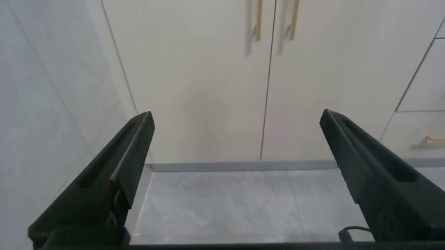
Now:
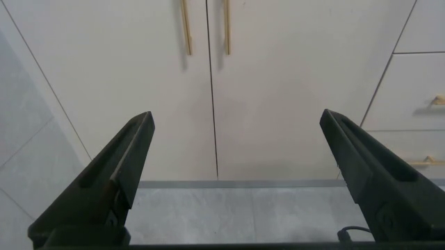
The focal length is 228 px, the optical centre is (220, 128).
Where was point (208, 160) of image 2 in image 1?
[255, 140]
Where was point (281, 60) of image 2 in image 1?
[335, 45]
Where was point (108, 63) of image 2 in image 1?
[182, 47]
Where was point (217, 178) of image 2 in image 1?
[260, 159]
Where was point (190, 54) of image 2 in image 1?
[258, 40]
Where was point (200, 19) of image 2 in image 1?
[271, 7]
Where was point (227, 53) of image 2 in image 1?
[291, 39]
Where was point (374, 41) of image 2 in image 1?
[419, 28]
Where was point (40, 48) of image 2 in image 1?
[124, 33]
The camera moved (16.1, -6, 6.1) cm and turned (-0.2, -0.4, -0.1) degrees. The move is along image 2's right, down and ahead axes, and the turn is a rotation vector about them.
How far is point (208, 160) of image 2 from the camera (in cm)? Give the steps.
Same point in image 1: (255, 140)
Lens distortion: small
Corrected for the turn = (255, 140) rotated by (0.2, 0.4, 0.1) degrees = (257, 139)
Disparity in x = 257 - 208 = 49 px
Pixels from centre = 257 - 220 = 37 px
Depth = (focal length · move right - pixels from centre · move ahead) / disparity = (228 · 16.1 - 37 · 6.1) / 49 = (3670.8 - 225.7) / 49 = 3445.1 / 49 = 70.3 cm
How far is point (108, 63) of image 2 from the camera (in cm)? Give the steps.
Same point in image 1: (182, 47)
Lens distortion: small
Corrected for the turn = (182, 47) rotated by (0.2, 0.4, 0.1) degrees = (184, 46)
Disparity in x = 184 - 108 = 76 px
Pixels from centre = 184 - 220 = -36 px
Depth = (focal length · move right - pixels from centre · move ahead) / disparity = (228 · 16.1 - (-36) · 6.1) / 76 = (3670.8 - (-219.6)) / 76 = 3890.4 / 76 = 51.2 cm
